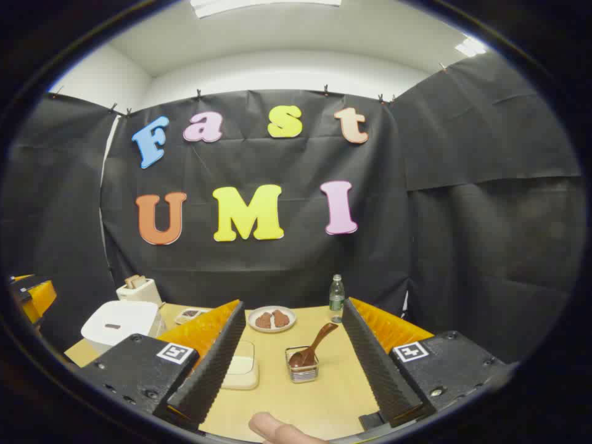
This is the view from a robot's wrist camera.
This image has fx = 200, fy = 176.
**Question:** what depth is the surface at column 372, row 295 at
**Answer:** 105.2 cm.

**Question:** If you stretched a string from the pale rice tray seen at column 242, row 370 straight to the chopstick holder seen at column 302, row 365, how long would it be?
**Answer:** 17.9 cm.

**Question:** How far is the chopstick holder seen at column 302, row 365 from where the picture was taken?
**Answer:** 39.4 cm.

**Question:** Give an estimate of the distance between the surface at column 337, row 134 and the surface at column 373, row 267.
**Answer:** 89.1 cm.

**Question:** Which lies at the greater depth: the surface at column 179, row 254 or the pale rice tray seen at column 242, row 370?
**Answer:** The surface at column 179, row 254.

